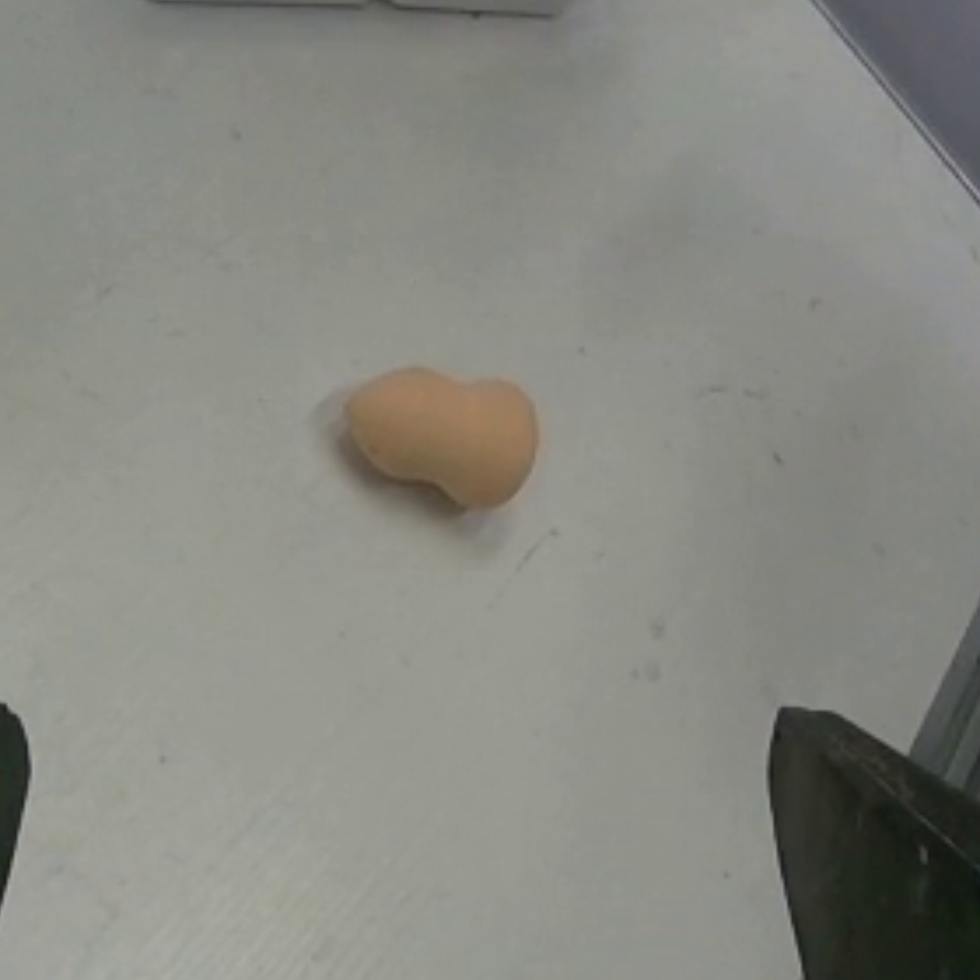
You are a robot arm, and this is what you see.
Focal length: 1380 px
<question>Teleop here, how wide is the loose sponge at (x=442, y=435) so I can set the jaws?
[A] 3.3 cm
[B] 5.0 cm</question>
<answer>A</answer>
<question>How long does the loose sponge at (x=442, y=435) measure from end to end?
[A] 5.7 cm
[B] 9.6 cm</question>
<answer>A</answer>
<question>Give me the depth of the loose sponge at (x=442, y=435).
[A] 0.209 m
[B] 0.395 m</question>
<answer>B</answer>
